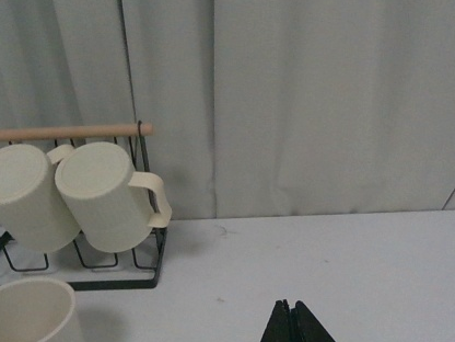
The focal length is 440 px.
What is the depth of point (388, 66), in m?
0.51
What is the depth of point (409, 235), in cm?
59.9
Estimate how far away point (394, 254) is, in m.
0.56
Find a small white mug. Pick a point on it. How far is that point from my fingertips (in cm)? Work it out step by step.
Where the fingertips would meet: pixel (271, 309), depth ≈ 10.0 cm
Small white mug: pixel (101, 186), depth ≈ 41.2 cm
Forward = object depth - fingertip depth = 41.2 - 10.0 = 31.2 cm
Right of the fingertips ≈ -13.7 cm
Down from the fingertips ≈ -4.6 cm
Straight-line distance = √(forward² + right² + down²) = √(31.2² + (-13.7)² + (-4.6)²) = 34.4 cm
